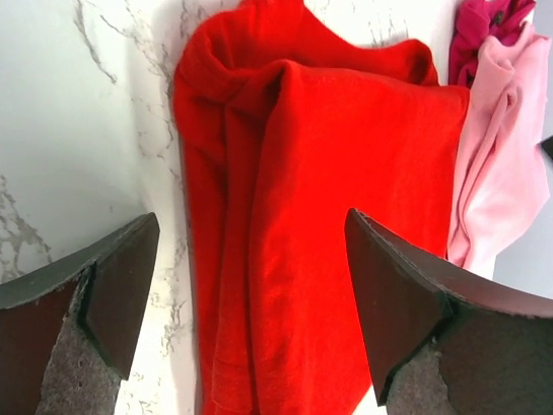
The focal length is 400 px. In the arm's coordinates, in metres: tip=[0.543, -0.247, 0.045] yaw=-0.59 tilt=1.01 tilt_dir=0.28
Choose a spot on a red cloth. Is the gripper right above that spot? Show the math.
Red cloth: pixel (304, 126)
Where the gripper would land: (248, 222)
Gap right in the picture: about 0.014 m
Gap up in the picture: about 0.036 m
Picture right, in the arm's axes = (cos(yaw), sin(yaw)) = (cos(-0.59), sin(-0.59)) = (0.831, -0.556)
Picture up, in the arm's axes = (-sin(yaw), cos(yaw)) = (0.556, 0.831)
Move = gap right * picture right + gap up * picture up = 0.014 * (0.831, -0.556) + 0.036 * (0.556, 0.831) = (0.032, 0.022) m
New position = tip + move = (0.543, -0.247) + (0.032, 0.022) = (0.575, -0.225) m
Distance to move = sqrt(0.032^2 + 0.022^2) = 0.039 m
Lined up (within 0.02 m)? 0.039 >= 0.02, so no
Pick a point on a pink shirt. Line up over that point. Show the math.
Pink shirt: pixel (501, 192)
Where the gripper would land: (248, 222)
Gap right in the picture: about 0.331 m
Gap up in the picture: about -0.041 m, ignoring height (the point only appears above the landing spot because of the viewpoint)
Picture right, in the arm's axes = (cos(yaw), sin(yaw)) = (cos(-0.59), sin(-0.59)) = (0.831, -0.556)
Picture up, in the arm's axes = (-sin(yaw), cos(yaw)) = (0.556, 0.831)
Move = gap right * picture right + gap up * picture up = 0.331 * (0.831, -0.556) + (-0.041) * (0.556, 0.831) = (0.252, -0.218) m
New position = tip + move = (0.543, -0.247) + (0.252, -0.218) = (0.795, -0.465) m
Distance to move = sqrt(0.252^2 + (-0.218)^2) = 0.333 m
Already lined up (within 0.02 m)? 0.333 >= 0.02, so no
